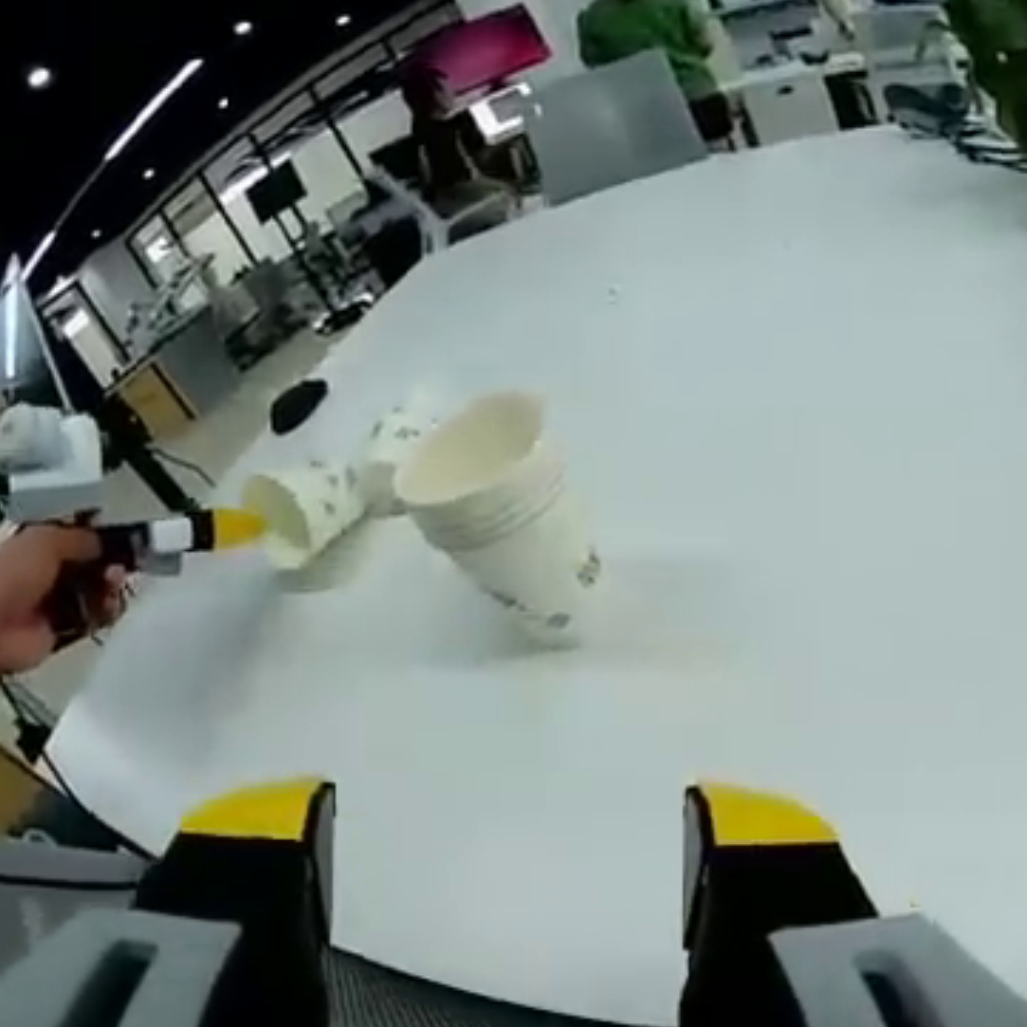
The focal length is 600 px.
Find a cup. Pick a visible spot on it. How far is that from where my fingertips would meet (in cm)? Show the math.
Where the fingertips would meet: pixel (555, 736), depth ≈ 12.8 cm
Cup: pixel (485, 493), depth ≈ 22.0 cm
Forward = object depth − fingertip depth = 22.0 − 12.8 = 9.2 cm
Right of the fingertips ≈ -1.9 cm
Down from the fingertips ≈ -5.5 cm
Total distance = √(forward² + right² + down²) = √(9.2² + (-1.9)² + (-5.5)²) = 10.9 cm
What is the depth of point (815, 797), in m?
0.175
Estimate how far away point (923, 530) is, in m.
0.233
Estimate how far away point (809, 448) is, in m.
0.311
